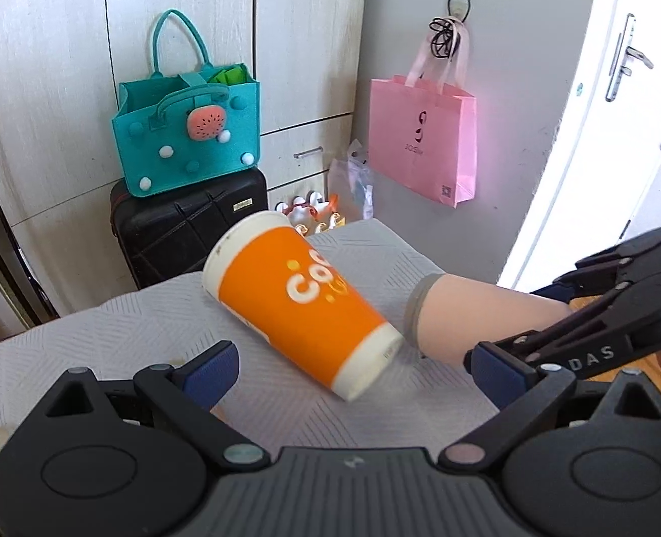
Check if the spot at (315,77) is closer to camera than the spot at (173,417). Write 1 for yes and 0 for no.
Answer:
0
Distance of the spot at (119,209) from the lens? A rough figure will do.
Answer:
It's 0.69 m away.
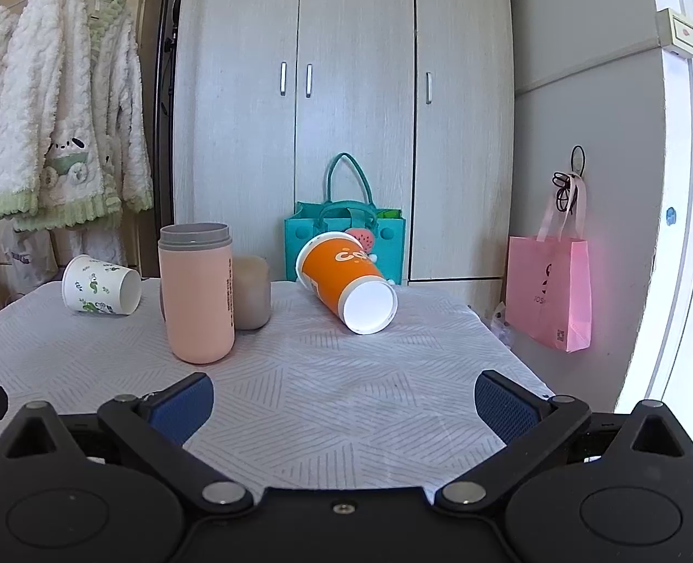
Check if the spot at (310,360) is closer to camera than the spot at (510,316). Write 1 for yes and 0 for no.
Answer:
1
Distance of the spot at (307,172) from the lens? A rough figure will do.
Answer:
It's 1.12 m away.
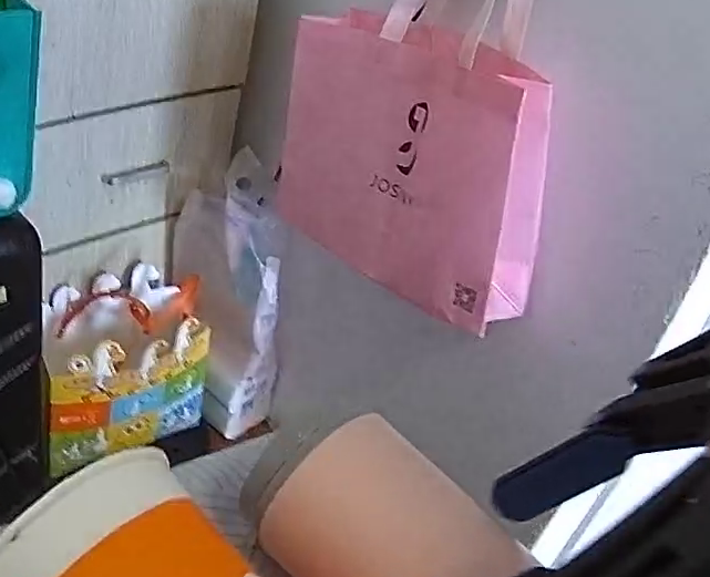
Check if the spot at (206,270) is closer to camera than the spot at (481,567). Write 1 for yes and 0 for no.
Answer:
0
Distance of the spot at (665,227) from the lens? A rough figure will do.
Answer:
It's 0.73 m away.
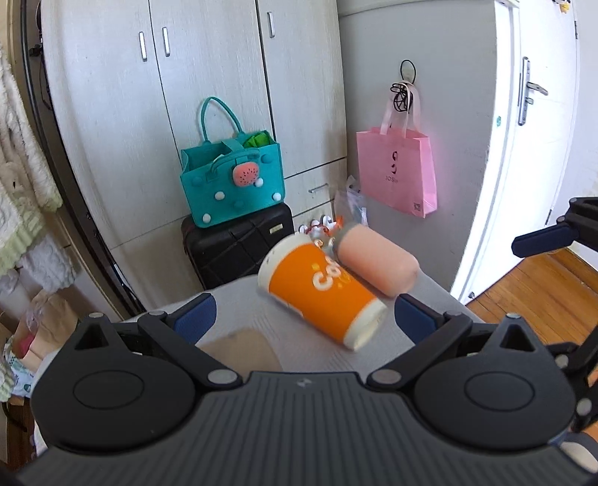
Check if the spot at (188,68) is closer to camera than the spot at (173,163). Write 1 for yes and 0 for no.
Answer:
1
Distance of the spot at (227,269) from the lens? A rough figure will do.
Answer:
It's 0.84 m away.
